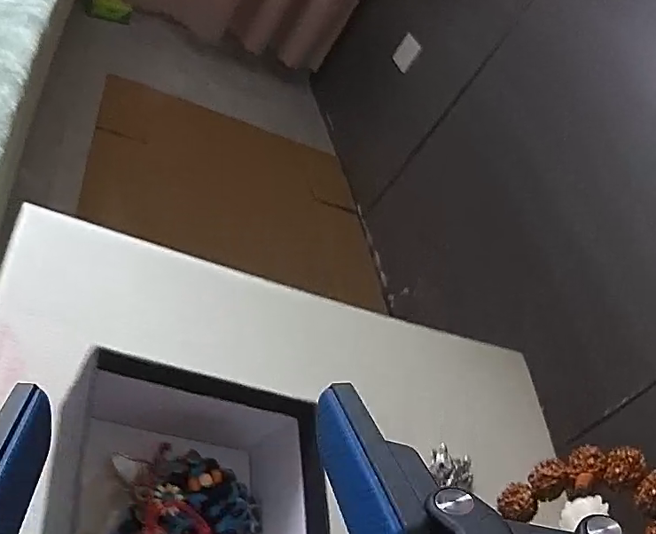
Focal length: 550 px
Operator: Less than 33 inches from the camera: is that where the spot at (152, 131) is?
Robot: no
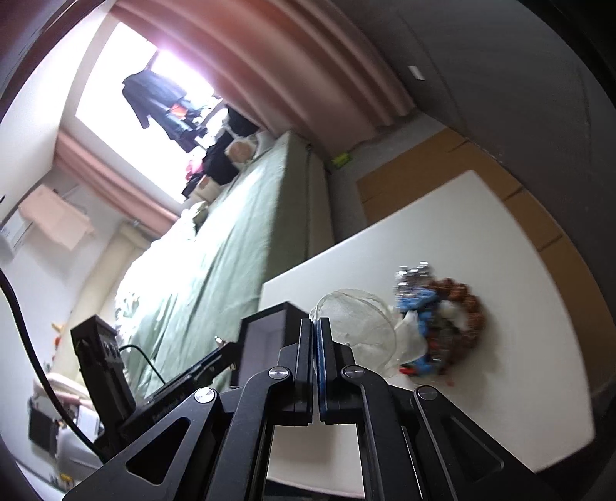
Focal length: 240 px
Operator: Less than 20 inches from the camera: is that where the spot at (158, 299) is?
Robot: no
